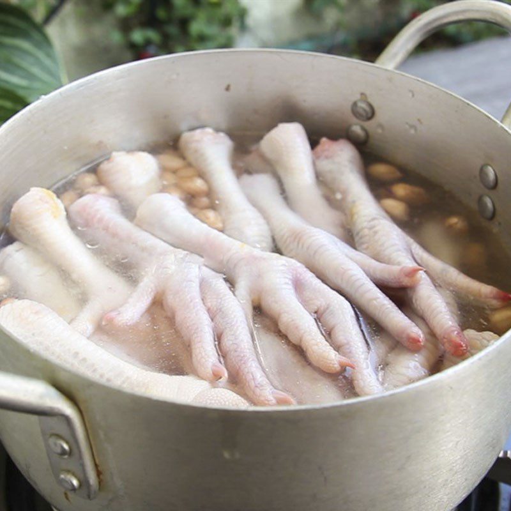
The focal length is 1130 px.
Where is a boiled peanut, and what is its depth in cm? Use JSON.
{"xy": [410, 194], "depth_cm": 56.6}
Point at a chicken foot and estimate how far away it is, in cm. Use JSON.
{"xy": [271, 289], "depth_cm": 47.7}
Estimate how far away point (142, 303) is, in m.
0.478
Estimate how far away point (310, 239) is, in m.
0.506
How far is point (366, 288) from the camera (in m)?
0.480
